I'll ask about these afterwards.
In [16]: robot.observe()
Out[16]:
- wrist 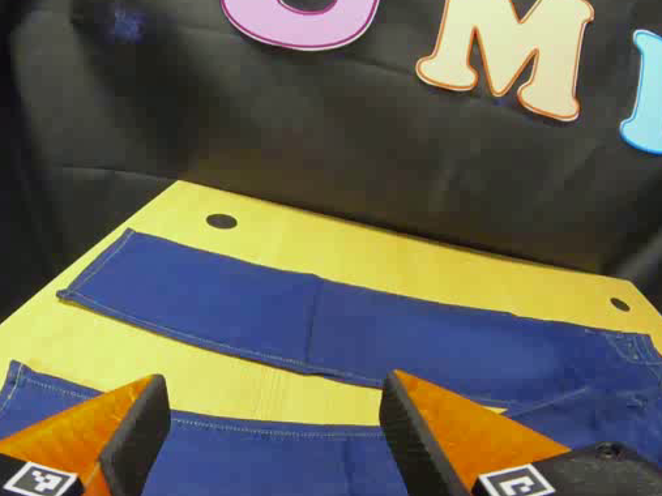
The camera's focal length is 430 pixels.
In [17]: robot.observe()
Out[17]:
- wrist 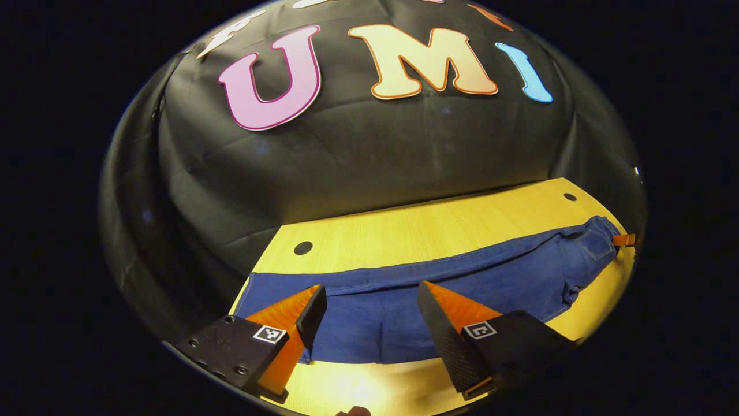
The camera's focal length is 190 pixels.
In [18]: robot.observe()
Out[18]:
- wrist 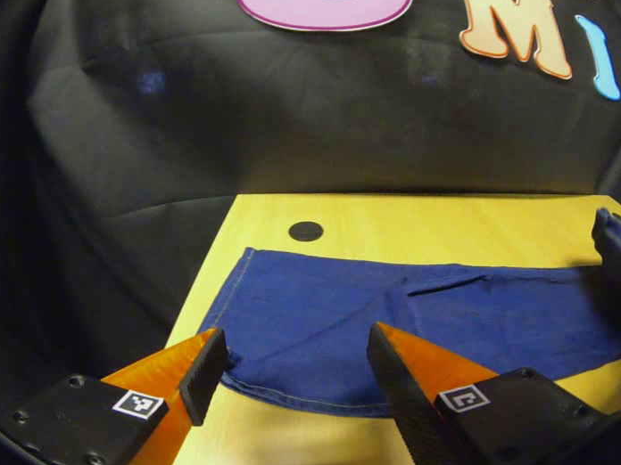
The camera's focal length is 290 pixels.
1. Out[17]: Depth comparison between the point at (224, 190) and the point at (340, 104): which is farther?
The point at (224, 190).
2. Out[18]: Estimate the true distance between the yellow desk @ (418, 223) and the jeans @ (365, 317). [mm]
239 mm.
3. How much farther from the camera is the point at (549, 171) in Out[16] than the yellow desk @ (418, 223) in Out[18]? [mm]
322 mm.
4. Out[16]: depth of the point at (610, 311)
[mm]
725 mm.
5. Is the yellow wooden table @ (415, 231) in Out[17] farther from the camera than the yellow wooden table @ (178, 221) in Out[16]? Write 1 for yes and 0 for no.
0
